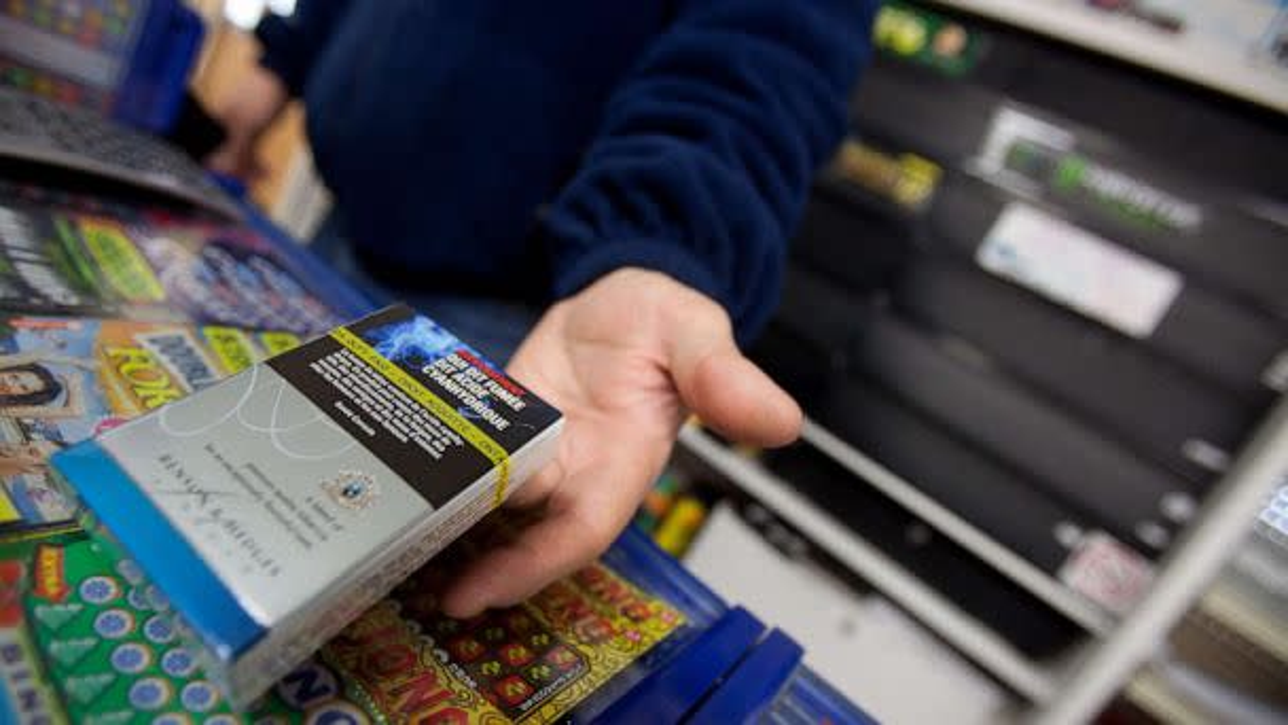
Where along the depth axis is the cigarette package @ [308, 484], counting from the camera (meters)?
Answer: About 0.155 m.
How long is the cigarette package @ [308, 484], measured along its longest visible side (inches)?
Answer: Estimated 3.2 in.
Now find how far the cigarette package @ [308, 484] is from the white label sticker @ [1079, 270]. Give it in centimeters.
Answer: About 48.2 cm.
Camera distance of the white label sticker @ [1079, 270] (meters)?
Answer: Roughly 0.493 m from the viewpoint.
